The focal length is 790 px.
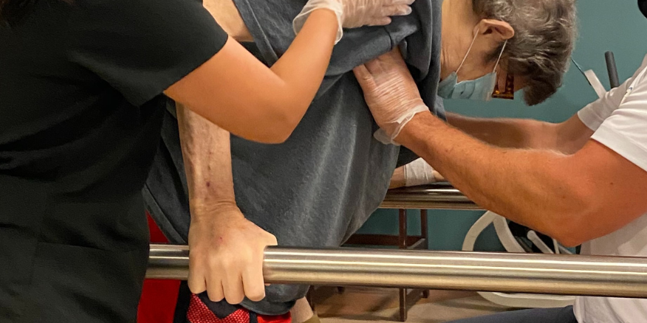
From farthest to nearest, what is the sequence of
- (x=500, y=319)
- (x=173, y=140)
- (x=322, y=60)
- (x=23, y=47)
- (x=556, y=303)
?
(x=556, y=303), (x=500, y=319), (x=173, y=140), (x=322, y=60), (x=23, y=47)

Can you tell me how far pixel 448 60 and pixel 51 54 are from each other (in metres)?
0.86

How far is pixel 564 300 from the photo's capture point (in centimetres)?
397

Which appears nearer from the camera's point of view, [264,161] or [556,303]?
[264,161]

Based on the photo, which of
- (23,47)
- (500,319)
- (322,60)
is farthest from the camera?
(500,319)

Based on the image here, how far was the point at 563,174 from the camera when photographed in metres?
1.24

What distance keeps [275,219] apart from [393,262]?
41 centimetres

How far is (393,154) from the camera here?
1524mm

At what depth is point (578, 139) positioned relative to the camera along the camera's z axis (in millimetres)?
1768

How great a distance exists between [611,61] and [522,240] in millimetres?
1061

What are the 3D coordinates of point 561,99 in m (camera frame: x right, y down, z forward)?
(1.32, -0.34, 4.27)

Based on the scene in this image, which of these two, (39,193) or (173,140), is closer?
(39,193)

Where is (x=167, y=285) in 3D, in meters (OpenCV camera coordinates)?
(-0.26, 0.21, 1.33)

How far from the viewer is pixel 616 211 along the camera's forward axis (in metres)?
1.20

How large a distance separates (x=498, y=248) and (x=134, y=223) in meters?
3.69

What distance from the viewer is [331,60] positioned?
1.29 m

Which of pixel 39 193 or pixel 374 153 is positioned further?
pixel 374 153

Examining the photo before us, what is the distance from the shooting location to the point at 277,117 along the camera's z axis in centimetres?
97

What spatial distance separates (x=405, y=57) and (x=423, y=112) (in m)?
0.11

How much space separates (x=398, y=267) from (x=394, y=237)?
11.5 feet

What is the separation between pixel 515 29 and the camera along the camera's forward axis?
4.82 feet

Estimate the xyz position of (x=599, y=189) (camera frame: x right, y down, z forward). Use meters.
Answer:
(0.43, 0.04, 1.20)

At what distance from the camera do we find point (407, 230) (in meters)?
4.57
